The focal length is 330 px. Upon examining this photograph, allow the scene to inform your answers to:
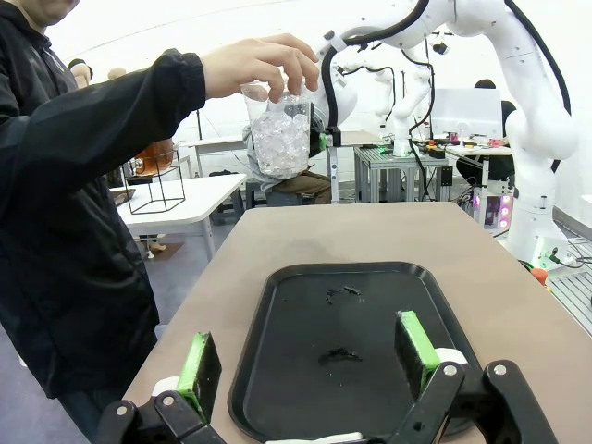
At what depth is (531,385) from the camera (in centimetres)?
29.1

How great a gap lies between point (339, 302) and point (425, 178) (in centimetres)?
204.5

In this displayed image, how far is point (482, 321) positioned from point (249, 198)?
3.11m

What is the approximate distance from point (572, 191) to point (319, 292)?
3567 millimetres

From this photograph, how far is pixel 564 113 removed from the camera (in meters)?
0.53

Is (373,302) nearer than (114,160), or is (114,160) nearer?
(114,160)

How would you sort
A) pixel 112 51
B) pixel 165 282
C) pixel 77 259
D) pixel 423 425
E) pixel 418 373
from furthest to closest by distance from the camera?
1. pixel 112 51
2. pixel 165 282
3. pixel 77 259
4. pixel 418 373
5. pixel 423 425

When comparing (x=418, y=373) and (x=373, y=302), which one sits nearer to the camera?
(x=418, y=373)

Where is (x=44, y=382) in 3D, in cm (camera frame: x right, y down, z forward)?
(-40.6, 22.5, 37.7)

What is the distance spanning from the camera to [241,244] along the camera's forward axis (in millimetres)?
704

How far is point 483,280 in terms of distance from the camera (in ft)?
1.66

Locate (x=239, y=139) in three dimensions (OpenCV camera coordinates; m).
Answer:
(-0.659, -1.030, 3.293)

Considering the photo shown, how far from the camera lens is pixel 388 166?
2323mm

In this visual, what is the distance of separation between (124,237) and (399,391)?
48.1 cm

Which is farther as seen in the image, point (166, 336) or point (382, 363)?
point (166, 336)

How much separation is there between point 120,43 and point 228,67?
4611mm

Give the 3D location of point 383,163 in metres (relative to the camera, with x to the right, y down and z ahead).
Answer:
(0.582, -0.550, 2.331)

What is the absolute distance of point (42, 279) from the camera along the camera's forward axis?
0.36 meters

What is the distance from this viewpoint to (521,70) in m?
0.55

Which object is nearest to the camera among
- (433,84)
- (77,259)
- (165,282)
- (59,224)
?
(59,224)

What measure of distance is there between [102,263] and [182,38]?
4147 millimetres

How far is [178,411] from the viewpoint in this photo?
87 mm

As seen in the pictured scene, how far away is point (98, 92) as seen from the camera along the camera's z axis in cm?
29.0
